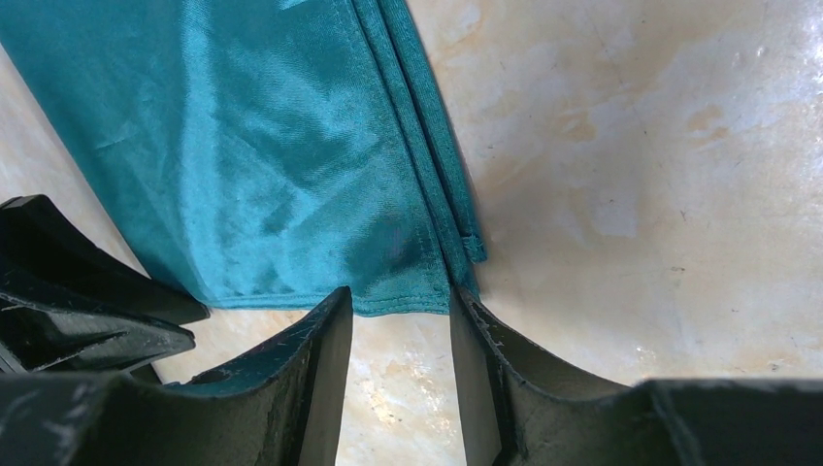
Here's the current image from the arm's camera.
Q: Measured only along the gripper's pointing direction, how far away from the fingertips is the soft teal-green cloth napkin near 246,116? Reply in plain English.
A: The gripper's remaining advance to be level with the soft teal-green cloth napkin near 246,116 is 7.0 centimeters.
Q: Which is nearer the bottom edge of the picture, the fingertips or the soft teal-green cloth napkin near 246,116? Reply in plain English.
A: The fingertips are nearer the bottom of the picture than the soft teal-green cloth napkin near 246,116.
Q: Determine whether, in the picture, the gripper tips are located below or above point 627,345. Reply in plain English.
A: The gripper tips appear above point 627,345 in the picture.
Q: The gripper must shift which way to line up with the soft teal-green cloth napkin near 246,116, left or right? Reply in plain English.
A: Relative to the gripper, the soft teal-green cloth napkin near 246,116 is on the left.
